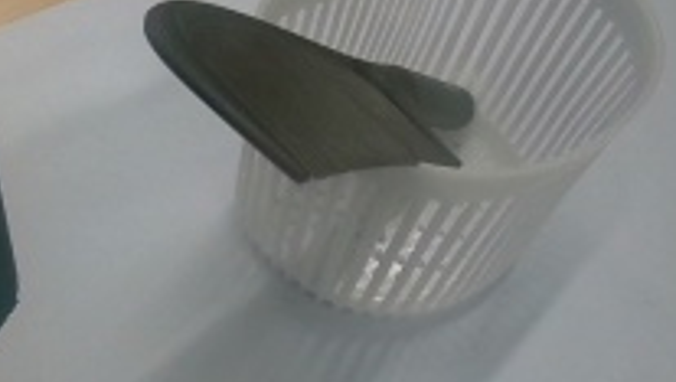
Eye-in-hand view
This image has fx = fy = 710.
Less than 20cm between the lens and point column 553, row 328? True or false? false
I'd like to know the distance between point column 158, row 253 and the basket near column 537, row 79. 15.9cm
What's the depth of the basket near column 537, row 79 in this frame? 28.2cm
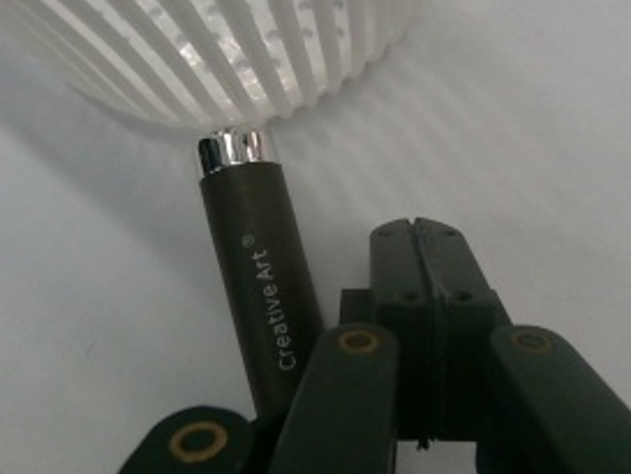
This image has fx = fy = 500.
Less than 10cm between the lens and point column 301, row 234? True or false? false
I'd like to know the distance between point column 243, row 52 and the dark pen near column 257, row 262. 4.1cm
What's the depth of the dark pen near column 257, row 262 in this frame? 10.5cm
